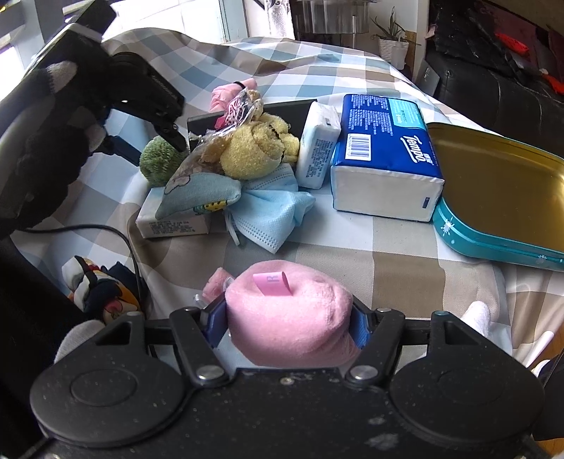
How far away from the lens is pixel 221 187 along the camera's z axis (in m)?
0.199

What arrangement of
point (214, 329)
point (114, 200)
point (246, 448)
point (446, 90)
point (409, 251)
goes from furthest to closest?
1. point (446, 90)
2. point (114, 200)
3. point (409, 251)
4. point (214, 329)
5. point (246, 448)

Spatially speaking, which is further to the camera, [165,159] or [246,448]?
[165,159]

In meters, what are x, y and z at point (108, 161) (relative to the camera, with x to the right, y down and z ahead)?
(-0.241, -0.096, 0.284)

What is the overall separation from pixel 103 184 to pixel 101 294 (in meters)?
0.189

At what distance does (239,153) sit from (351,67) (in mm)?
470

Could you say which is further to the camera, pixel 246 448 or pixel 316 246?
pixel 316 246

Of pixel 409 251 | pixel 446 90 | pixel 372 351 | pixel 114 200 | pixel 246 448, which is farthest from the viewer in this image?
pixel 446 90

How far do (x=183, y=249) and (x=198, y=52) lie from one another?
1.657ft

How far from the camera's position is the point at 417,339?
80 millimetres

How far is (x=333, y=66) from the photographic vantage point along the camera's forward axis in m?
0.515

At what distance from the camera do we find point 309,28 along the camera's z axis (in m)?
0.766

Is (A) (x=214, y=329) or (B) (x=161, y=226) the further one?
(B) (x=161, y=226)

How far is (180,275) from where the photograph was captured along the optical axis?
0.216 m

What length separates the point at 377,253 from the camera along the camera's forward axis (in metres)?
0.211

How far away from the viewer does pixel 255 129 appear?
214 mm

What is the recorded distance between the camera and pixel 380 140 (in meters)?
0.213

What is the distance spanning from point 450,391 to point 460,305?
168 mm

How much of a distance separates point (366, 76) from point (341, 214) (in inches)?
15.52

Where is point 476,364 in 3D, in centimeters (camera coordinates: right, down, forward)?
(4.9, 3.4, 4.9)

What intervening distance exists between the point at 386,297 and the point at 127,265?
239 mm

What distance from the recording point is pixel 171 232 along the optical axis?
23.8cm

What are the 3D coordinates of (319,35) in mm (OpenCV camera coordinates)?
(117, -757, 797)
